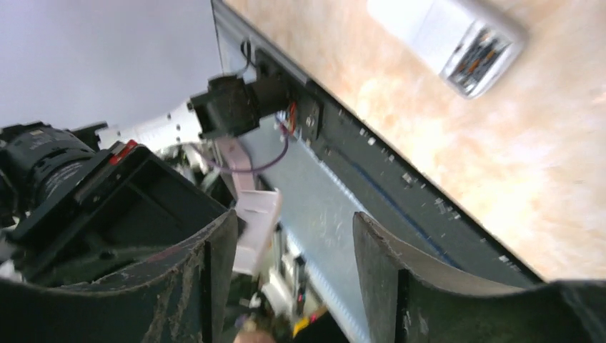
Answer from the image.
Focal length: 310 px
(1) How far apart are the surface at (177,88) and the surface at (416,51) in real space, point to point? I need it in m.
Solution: Between the surface at (177,88) and the surface at (416,51), the distance is 0.629 m.
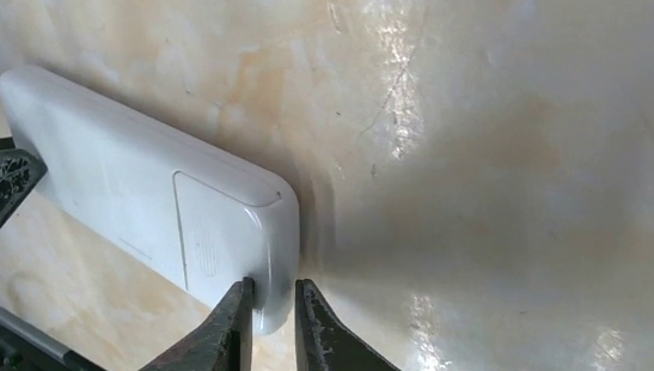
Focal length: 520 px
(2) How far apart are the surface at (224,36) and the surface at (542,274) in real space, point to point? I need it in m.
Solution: Between the surface at (224,36) and the surface at (542,274), the distance is 0.094 m.
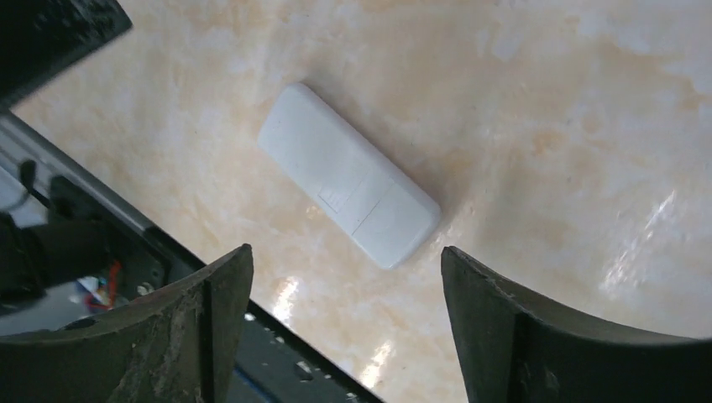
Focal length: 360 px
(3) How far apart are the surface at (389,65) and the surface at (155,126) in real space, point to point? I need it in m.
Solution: Between the surface at (389,65) and the surface at (155,126), the distance is 0.227 m.
